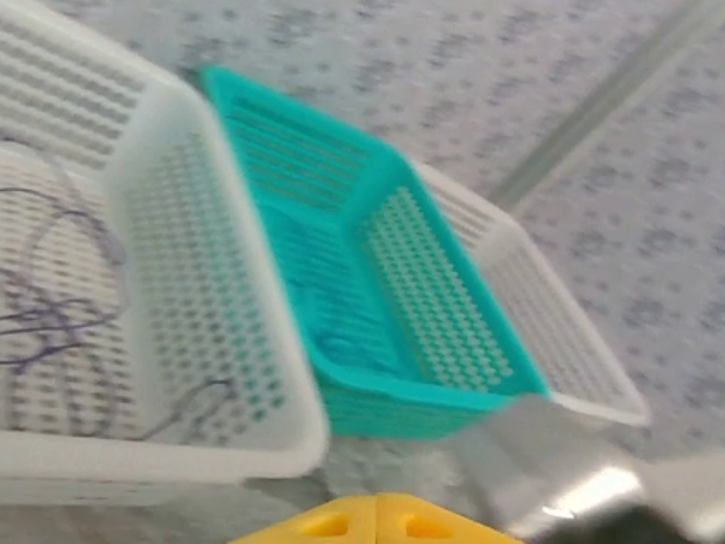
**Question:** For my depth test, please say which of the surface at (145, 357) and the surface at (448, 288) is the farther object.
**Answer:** surface at (448, 288)

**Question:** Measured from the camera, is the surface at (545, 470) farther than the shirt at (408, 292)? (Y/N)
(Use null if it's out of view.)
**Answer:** null

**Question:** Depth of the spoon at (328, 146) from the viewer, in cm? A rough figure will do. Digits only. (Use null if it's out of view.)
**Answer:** null

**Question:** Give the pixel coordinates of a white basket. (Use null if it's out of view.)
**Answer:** (219, 383)

